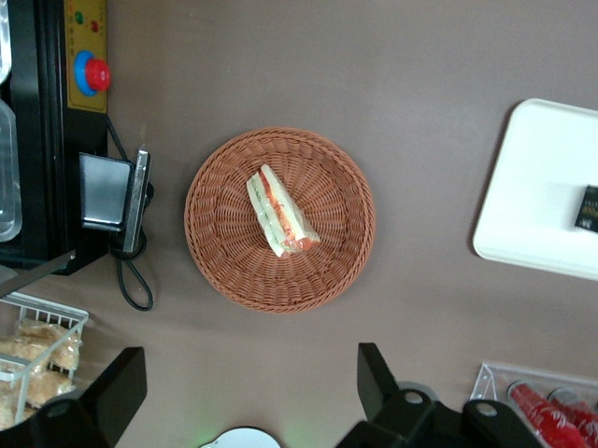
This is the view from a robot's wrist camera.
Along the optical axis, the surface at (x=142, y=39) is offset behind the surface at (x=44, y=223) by 7.6 centimetres.
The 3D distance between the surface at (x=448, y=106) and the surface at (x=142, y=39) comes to 48.3 centimetres.
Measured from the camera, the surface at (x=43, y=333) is 61.0 centimetres away.
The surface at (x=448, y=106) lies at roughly 56.9 centimetres from the camera.
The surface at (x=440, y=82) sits 56.1 centimetres from the camera.
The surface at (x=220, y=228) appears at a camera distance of 60.1 centimetres.
